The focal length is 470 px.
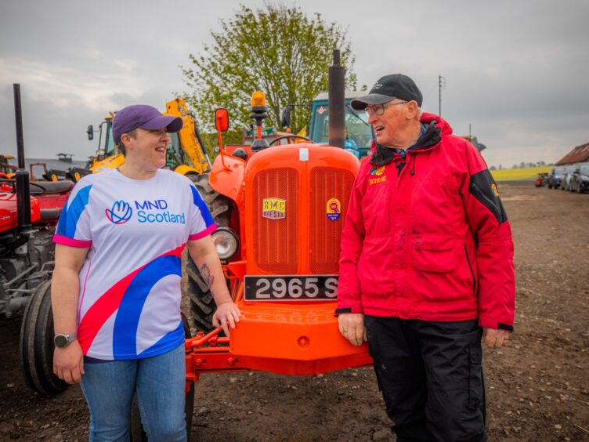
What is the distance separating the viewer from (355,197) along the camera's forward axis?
91.7 inches

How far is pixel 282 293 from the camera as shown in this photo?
2743mm

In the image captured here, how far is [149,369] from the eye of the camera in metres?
1.86

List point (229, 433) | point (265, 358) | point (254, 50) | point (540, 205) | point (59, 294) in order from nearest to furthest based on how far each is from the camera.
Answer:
point (59, 294)
point (265, 358)
point (229, 433)
point (254, 50)
point (540, 205)

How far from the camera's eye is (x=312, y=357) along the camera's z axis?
228 centimetres

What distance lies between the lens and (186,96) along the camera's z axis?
16438 millimetres

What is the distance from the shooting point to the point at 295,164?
9.26ft

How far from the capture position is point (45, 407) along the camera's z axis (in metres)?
3.44

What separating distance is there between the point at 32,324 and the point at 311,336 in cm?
222

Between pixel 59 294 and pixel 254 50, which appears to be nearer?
pixel 59 294

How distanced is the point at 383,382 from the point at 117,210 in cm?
143

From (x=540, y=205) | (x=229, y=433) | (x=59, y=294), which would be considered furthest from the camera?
(x=540, y=205)

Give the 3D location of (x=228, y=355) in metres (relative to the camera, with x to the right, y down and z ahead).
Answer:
(-0.36, 0.74, 2.56)

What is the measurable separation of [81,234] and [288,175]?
1370 mm

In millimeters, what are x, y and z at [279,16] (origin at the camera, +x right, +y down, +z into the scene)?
(-509, -6772, 15522)

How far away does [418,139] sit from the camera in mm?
2147

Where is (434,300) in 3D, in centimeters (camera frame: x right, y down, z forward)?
(59, 34, 202)

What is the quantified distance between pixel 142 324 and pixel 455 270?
4.27 ft

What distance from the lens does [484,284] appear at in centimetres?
203

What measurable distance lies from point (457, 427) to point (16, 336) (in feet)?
15.3

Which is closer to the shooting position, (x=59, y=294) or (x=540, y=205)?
(x=59, y=294)

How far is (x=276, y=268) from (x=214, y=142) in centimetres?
1487
